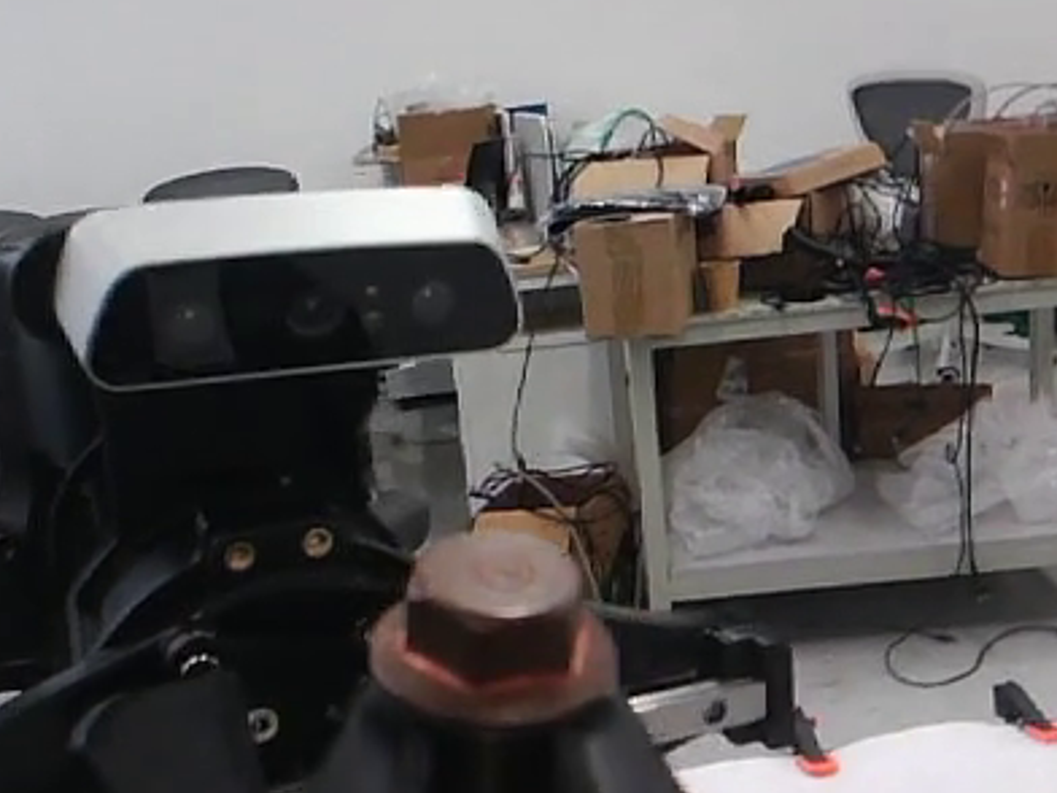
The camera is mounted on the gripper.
Should a claim that the cardboard box at pixel (632, 260) takes up more space than the copper hex-head bolt at pixel (494, 643) be corrected?
no

Which of the cardboard box at pixel (632, 260) or the copper hex-head bolt at pixel (494, 643) would throw a shadow covering less area if both stood equally far from a single light?
the copper hex-head bolt

